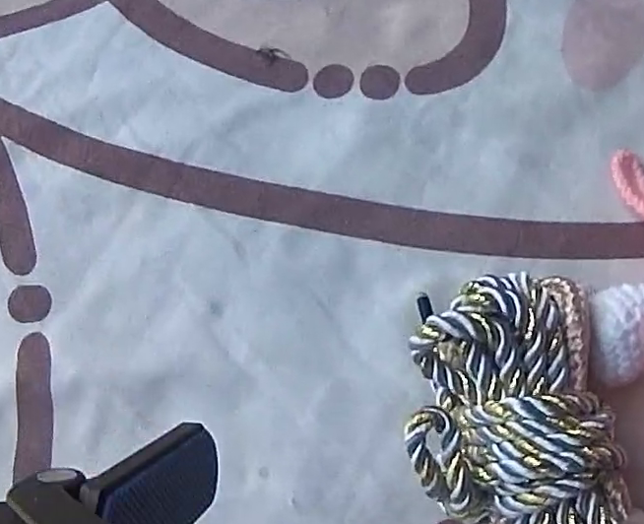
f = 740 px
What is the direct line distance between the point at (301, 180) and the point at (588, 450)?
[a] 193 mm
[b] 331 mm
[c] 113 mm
[c] 113 mm
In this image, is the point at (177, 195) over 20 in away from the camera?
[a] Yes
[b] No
[b] No
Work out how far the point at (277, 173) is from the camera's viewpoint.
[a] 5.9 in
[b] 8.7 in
[b] 8.7 in
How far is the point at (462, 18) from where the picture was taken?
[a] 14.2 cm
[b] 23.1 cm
[b] 23.1 cm
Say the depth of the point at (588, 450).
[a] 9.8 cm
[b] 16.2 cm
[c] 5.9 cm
[b] 16.2 cm
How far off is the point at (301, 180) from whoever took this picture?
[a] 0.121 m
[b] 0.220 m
[b] 0.220 m
